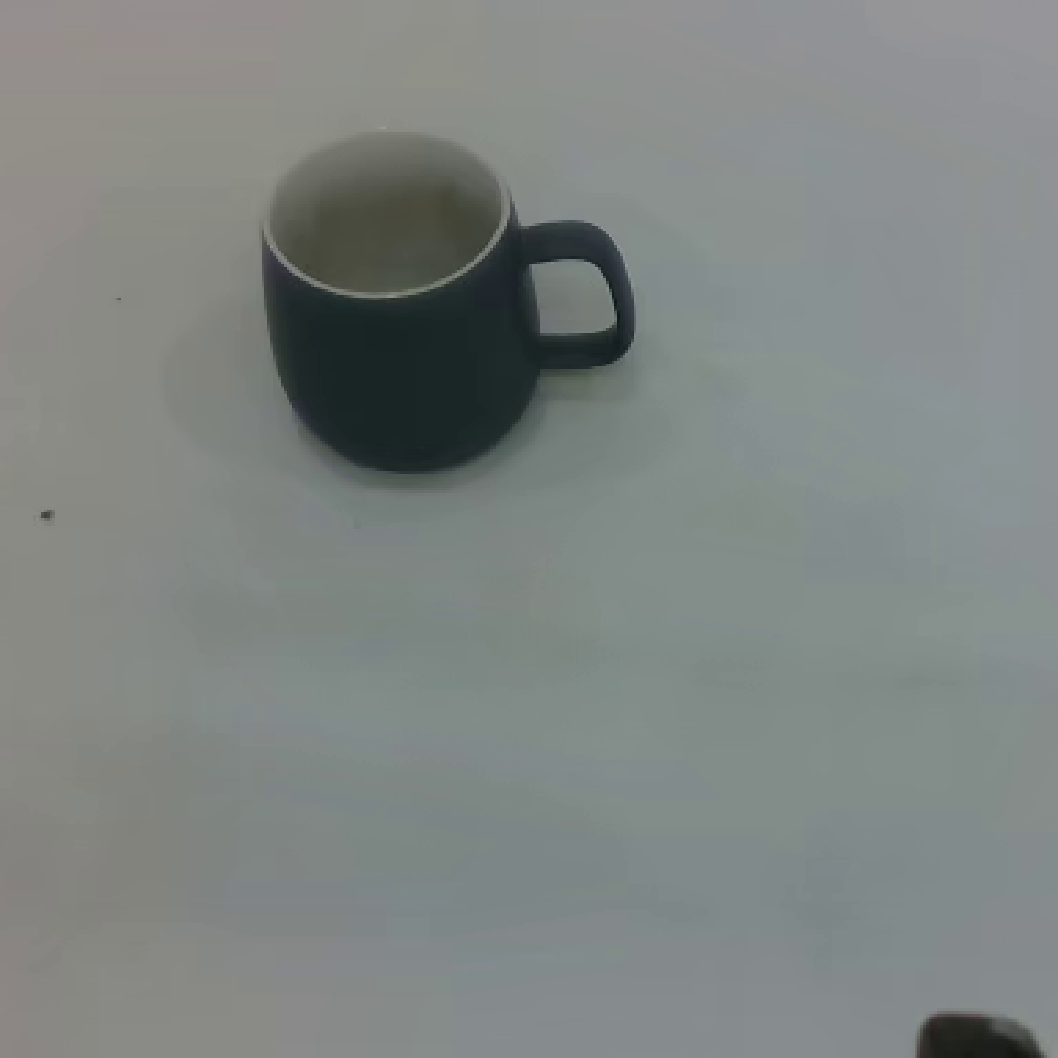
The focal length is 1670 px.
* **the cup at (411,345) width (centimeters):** 10.1
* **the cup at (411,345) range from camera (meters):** 0.542
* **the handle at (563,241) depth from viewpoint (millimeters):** 582
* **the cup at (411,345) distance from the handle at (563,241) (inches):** 3.0
